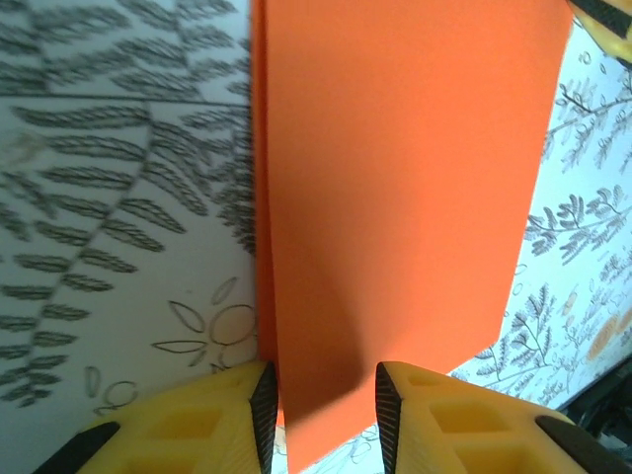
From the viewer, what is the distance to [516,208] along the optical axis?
13.2 cm

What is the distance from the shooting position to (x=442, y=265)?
11.9 cm

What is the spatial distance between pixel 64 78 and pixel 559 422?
91 millimetres

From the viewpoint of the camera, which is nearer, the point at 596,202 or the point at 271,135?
the point at 271,135

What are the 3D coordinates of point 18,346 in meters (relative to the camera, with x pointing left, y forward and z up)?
(0.048, 0.060, -0.017)

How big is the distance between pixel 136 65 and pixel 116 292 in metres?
0.037

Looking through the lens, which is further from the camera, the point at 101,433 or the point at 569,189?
the point at 569,189

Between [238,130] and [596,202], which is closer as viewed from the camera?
[238,130]

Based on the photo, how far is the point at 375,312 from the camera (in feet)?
0.352

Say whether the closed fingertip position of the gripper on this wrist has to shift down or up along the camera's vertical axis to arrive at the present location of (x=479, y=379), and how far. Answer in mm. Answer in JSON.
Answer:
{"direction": "down", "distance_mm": 30}

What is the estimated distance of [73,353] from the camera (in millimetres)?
65

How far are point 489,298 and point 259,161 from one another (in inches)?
4.46

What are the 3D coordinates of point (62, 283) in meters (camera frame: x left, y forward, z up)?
(0.041, 0.060, -0.007)

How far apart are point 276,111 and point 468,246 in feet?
0.269

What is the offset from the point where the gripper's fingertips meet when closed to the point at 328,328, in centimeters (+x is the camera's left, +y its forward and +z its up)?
(0.0, 0.4, 1.1)

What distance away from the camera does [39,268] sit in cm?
5.8

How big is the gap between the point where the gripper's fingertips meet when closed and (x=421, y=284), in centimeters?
4.2

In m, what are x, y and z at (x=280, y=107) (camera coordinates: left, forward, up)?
(0.007, 0.070, 0.024)

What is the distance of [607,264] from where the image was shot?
0.707 feet

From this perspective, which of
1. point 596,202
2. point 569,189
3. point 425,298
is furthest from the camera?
point 596,202

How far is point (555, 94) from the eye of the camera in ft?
0.390

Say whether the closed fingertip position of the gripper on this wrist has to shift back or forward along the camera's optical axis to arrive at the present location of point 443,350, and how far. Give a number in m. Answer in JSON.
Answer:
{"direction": "forward", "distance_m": 0.046}

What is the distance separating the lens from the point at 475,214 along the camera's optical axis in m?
0.120

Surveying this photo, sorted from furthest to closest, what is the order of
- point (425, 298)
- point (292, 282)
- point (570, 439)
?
point (425, 298)
point (292, 282)
point (570, 439)

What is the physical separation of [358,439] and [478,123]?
10.9 centimetres

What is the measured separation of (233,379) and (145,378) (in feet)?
0.056

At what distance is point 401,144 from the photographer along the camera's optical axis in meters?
0.091
